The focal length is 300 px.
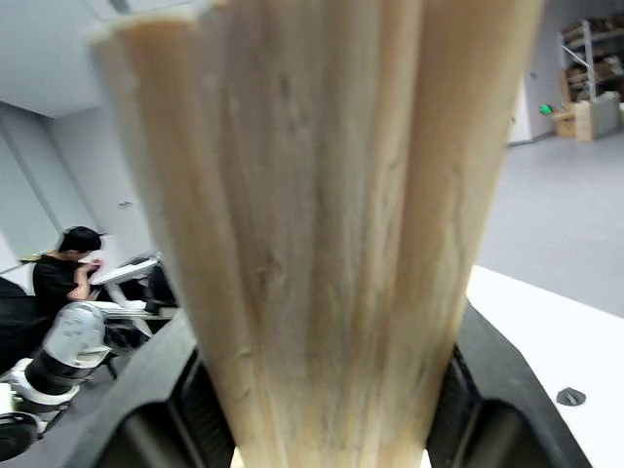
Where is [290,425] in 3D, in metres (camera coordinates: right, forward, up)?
(-0.008, 0.065, -0.039)

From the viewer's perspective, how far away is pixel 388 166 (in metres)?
0.04

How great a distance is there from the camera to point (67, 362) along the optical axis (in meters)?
0.35

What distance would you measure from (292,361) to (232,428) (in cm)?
2.4

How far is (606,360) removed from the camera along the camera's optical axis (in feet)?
0.97

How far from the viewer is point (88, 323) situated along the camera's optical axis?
346 millimetres

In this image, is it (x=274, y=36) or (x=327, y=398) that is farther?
(x=327, y=398)

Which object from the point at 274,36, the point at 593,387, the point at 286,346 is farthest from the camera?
the point at 593,387

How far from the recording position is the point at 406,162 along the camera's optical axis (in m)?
0.04

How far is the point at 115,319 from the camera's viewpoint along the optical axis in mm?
346

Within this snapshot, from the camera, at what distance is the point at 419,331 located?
0.181 ft

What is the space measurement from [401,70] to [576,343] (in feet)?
1.37

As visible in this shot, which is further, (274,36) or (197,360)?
(197,360)

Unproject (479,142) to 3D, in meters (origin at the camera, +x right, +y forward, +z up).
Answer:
(0.022, 0.043, 0.015)

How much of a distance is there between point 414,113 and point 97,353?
0.44 meters

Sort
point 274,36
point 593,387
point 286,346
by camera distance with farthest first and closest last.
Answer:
point 593,387 > point 286,346 > point 274,36

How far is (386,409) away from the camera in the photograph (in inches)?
2.47

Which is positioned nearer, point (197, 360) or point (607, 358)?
point (197, 360)

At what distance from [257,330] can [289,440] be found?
0.101 ft

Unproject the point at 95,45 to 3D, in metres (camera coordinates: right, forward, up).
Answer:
(-0.028, 0.036, 0.025)

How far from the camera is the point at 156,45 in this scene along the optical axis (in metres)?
0.04

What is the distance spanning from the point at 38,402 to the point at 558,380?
1.937 ft

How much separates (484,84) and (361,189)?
0.069ft
